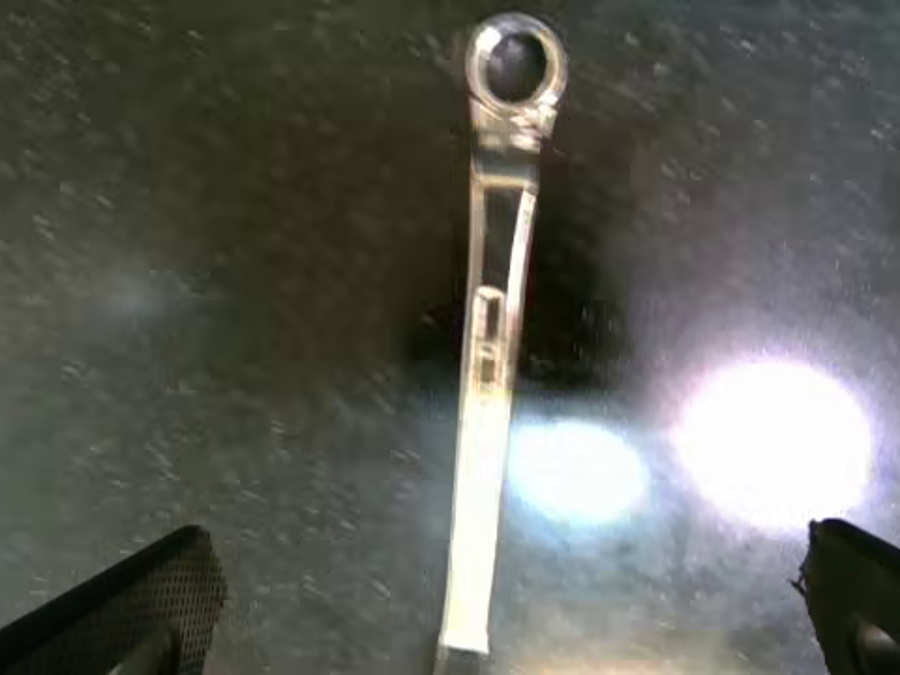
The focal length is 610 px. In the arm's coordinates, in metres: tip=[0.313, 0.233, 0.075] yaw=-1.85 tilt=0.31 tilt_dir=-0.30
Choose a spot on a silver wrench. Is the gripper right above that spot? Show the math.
Silver wrench: at (512, 122)
Going straight down, the gripper lands at: (513, 433)
Error right in the picture ~ -0.001 m
Error up in the picture ~ 0.080 m
Picture right, in the arm's axes = (cos(yaw), sin(yaw)) = (cos(-1.85), sin(-1.85)) = (-0.276, -0.961)
Picture up, in the arm's axes = (-sin(yaw), cos(yaw)) = (0.961, -0.276)
Move = error right * picture right + error up * picture up = -0.001 * (-0.276, -0.961) + 0.080 * (0.961, -0.276) = (0.077, -0.021) m
New position = tip + move = (0.313, 0.233) + (0.077, -0.021) = (0.390, 0.212) m
Distance to move = sqrt(0.077**2 + (-0.021)**2) = 0.080 m
Lined up (within 0.02 m)? 0.080 >= 0.02, so no
